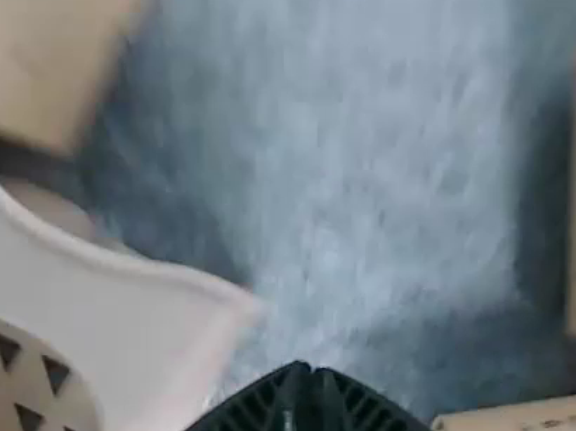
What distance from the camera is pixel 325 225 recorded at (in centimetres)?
21.4

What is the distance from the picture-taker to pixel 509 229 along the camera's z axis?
0.21 meters

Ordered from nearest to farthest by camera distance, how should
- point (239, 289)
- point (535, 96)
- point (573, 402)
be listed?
1. point (573, 402)
2. point (239, 289)
3. point (535, 96)

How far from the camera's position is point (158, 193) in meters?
0.22

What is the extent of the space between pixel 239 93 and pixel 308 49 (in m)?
0.03

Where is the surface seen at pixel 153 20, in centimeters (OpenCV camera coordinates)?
(-4.5, -6.6, 23.0)

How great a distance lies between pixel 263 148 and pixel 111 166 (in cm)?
5.0

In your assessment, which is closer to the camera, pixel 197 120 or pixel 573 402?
pixel 573 402

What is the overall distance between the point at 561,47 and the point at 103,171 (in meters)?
0.17

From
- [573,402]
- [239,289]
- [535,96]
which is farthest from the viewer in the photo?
[535,96]

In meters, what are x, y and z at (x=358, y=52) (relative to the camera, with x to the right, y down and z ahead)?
(0.025, -0.058, 0.229)

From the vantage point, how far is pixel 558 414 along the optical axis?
0.16 metres

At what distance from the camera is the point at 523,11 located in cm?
23.4

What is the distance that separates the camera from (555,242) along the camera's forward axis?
0.702 ft

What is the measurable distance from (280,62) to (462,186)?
0.253 feet

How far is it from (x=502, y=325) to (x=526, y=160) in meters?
0.06

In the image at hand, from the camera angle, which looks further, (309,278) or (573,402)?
(309,278)

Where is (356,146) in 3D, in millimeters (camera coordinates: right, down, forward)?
(24, -24, 221)

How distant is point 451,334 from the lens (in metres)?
0.21

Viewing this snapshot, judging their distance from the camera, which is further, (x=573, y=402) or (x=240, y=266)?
(x=240, y=266)

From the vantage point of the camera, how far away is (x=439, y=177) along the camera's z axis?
0.22 metres

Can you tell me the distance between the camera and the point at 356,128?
22.2 cm

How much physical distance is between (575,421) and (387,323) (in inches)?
2.68
